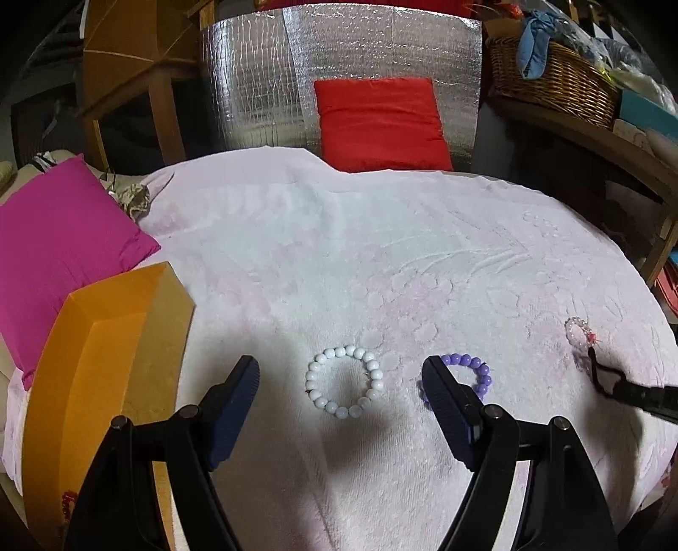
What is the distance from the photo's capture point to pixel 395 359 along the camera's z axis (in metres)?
0.208

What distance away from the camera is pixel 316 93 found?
2.299ft

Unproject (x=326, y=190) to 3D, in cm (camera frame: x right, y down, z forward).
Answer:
(-2.4, -18.7, 45.7)

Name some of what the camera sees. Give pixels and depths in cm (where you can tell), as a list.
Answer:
- silver foil panel (263, 76): 65.8 cm
- wicker basket (555, 81)
- red cushion (382, 123): 65.9 cm
- pale pink cloth (339, 254): 31.3 cm
- purple bead bracelet (475, 375)
- orange box (106, 382)

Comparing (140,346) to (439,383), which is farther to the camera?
(140,346)

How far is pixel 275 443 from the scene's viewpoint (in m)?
0.162

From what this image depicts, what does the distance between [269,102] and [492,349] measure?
0.987 metres

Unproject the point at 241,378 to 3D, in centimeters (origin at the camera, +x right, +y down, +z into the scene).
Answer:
(-3.9, 3.5, 9.5)

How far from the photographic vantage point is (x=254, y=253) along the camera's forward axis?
1.102 ft

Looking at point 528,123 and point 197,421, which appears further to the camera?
point 528,123

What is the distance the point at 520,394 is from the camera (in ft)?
0.542

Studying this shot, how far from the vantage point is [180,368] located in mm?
202

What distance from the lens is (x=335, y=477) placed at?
0.142 metres

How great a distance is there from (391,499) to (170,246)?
0.492 metres

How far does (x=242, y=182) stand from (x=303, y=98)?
0.534 m

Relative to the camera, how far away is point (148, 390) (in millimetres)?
143

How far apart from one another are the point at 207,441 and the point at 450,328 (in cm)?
21.5

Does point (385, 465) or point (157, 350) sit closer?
point (385, 465)
